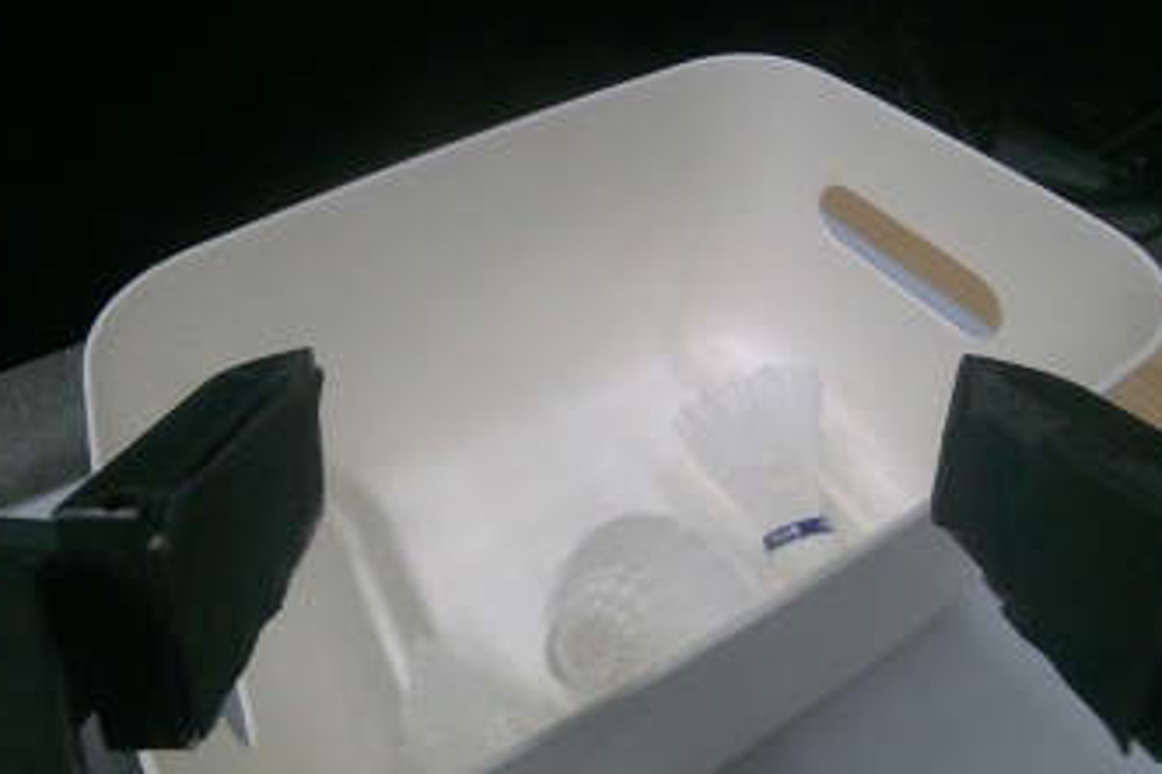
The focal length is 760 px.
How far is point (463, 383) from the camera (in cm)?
32.8
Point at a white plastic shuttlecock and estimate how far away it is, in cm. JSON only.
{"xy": [652, 590], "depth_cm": 29.8}
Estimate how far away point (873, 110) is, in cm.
25.8
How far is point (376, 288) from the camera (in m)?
0.278
